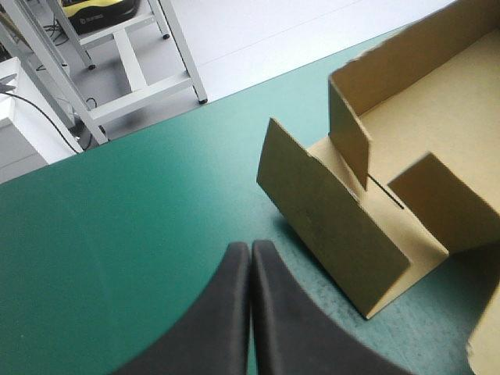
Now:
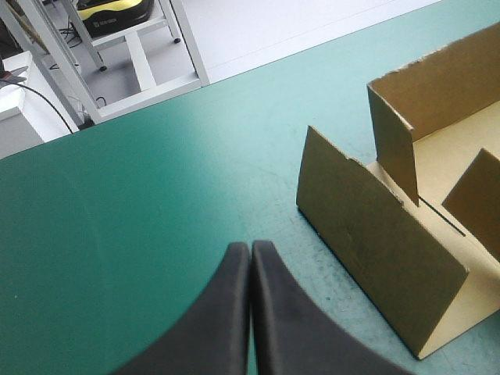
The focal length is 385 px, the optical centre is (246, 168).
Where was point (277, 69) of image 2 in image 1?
[273, 88]
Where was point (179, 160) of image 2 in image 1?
[179, 188]
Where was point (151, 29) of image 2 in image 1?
[139, 25]
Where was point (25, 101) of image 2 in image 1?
[15, 110]
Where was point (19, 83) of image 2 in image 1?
[8, 93]
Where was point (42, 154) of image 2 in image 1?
[40, 181]
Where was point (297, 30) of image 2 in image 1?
[287, 25]
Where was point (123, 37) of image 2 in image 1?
[110, 34]
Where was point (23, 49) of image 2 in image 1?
[9, 53]
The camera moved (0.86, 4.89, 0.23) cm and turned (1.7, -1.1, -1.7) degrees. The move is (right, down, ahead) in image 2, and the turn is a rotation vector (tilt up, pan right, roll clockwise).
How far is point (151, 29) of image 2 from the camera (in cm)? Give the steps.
Match in image 1: (139, 25)
Lens distortion: small
Corrected for the turn = (139, 25) rotated by (-1.7, 1.1, 1.7) degrees = (152, 36)
Parallax in y = 36 - 29 = 7 px, too small to triangulate
Depth by eye: about 272.2 cm
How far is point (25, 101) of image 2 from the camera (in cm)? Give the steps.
Match in image 1: (15, 110)
Lens distortion: small
Corrected for the turn = (15, 110) rotated by (-1.7, 1.1, 1.7) degrees = (28, 116)
Parallax in y = 116 - 101 = 15 px
Pixels from centre = 116 - 168 = -52 px
Depth = (focal length * move down - pixels from centre * move ahead) / parallax = (385 * 4.89 - (-52) * 0.23) / 15 = (1882.65 - (-11.96)) / 15 = 1894.61 / 15 = 126.3 cm
